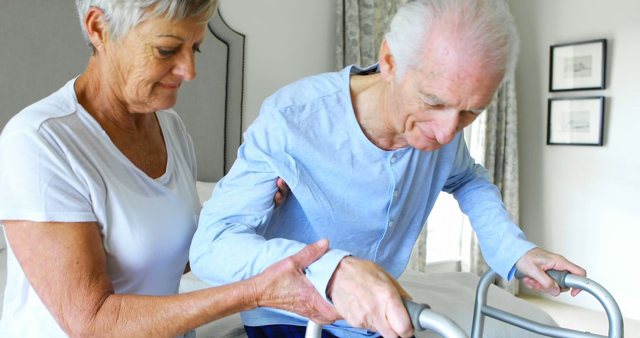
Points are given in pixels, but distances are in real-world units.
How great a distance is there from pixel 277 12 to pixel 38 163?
2.84m

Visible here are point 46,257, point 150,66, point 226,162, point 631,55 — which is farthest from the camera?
point 631,55

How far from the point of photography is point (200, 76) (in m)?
3.22

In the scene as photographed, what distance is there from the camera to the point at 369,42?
4027mm

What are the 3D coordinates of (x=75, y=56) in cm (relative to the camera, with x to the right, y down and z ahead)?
(-118, -54, 272)

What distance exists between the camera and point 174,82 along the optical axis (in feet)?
4.27

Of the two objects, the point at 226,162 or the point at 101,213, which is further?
the point at 226,162

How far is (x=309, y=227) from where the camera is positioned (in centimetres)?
129

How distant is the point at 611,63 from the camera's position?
447 centimetres

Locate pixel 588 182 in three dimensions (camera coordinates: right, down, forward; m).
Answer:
(2.22, 0.11, 4.67)

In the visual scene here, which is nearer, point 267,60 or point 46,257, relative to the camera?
point 46,257

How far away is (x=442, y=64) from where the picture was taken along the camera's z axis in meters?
1.03

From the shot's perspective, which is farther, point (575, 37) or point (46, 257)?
point (575, 37)

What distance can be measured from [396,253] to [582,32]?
4041 millimetres

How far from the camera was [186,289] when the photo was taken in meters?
2.10

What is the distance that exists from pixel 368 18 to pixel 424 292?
241cm

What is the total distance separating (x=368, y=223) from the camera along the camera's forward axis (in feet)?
4.21

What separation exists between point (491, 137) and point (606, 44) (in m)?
1.14

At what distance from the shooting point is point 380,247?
1328 mm

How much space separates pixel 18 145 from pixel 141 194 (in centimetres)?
28

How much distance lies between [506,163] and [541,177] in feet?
1.19

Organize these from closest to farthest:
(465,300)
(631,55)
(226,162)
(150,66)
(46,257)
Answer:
1. (46,257)
2. (150,66)
3. (465,300)
4. (226,162)
5. (631,55)

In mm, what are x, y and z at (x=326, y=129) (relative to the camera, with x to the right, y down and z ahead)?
(14, -86, 1235)
